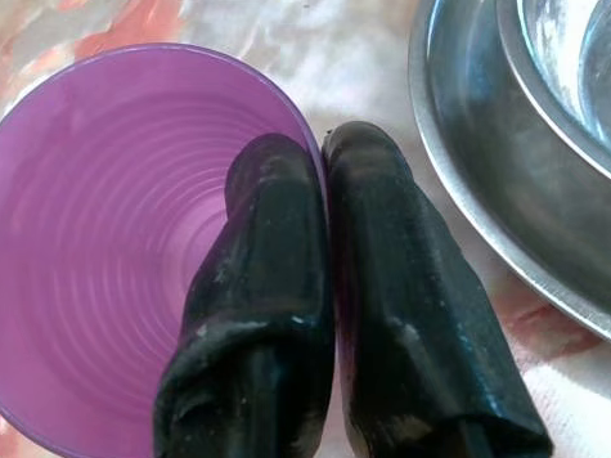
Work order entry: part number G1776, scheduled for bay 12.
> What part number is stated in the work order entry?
Part number G1776
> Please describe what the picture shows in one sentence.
The picture shows a black two-fingered gripper pinching the rim of a purple cup, with shiny metal dishware nearby on a mottled surface.
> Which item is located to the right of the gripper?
Round, shiny metal dishware is to the right of the gripper.
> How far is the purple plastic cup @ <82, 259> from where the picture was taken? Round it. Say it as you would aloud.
thirteen centimetres
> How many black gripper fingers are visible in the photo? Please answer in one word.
Two
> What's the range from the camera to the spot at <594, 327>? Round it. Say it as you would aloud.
thirteen centimetres
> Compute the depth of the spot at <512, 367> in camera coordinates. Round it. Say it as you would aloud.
seven centimetres
